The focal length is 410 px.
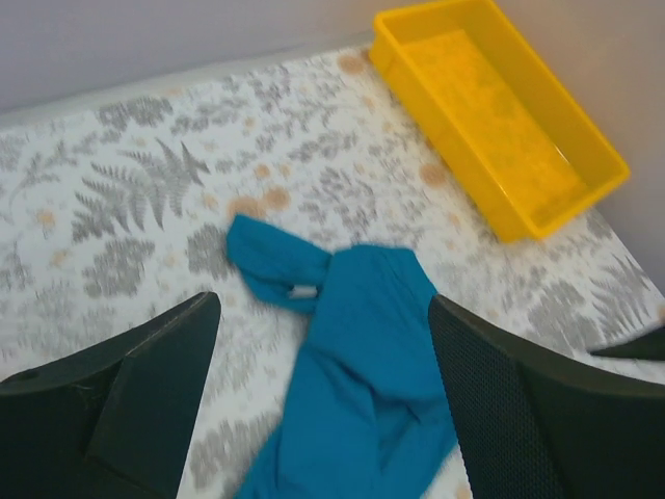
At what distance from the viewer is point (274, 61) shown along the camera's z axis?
1.798 feet

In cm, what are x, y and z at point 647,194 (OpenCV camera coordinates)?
(48.2, -8.7, 60.0)

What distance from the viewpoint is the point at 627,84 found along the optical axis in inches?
22.40

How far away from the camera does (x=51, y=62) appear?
16.06 inches

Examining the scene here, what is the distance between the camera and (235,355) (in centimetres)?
39.3

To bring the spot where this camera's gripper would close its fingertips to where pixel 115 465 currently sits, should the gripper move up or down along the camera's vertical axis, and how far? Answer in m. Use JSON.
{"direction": "down", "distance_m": 0.023}

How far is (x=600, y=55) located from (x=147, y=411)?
0.732 meters

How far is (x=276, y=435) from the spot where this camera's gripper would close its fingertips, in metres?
0.271

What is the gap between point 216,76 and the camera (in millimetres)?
511

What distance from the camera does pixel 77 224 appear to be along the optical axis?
394mm

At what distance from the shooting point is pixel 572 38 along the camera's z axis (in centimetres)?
60.2

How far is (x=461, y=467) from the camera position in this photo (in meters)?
0.418

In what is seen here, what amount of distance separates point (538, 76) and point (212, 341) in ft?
2.248

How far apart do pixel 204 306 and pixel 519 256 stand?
0.512 meters

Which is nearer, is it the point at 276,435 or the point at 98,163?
the point at 276,435

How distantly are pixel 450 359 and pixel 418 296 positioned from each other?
0.317 metres

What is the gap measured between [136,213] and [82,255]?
0.212ft

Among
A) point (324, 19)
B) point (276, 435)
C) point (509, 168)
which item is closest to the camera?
point (276, 435)

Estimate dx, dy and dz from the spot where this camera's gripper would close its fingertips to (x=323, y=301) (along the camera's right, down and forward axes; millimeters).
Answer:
(1, 29, 246)

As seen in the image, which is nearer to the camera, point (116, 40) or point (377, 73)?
point (116, 40)

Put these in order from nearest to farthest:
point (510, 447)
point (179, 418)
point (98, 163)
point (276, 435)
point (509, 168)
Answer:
point (510, 447) < point (179, 418) < point (276, 435) < point (98, 163) < point (509, 168)

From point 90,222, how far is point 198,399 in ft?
1.109

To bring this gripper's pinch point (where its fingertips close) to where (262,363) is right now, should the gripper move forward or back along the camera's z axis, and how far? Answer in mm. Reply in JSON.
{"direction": "forward", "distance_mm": 248}

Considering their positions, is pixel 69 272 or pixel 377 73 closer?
pixel 69 272

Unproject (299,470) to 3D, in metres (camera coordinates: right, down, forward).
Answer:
(-0.021, 0.188, 0.351)

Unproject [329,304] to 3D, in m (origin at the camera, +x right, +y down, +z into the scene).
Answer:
(0.005, 0.049, 0.396)

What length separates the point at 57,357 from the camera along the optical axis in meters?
0.349
